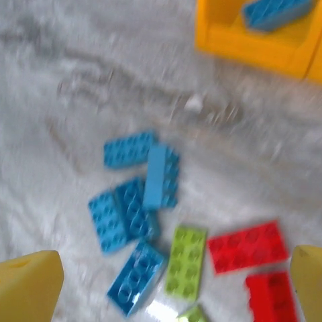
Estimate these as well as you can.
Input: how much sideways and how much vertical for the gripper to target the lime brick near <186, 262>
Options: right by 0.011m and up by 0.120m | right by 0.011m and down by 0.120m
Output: right by 0.011m and down by 0.120m
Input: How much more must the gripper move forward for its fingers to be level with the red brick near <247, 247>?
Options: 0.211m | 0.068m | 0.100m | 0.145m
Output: 0.100m
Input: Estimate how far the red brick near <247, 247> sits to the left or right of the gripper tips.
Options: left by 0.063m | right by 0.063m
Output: right by 0.063m
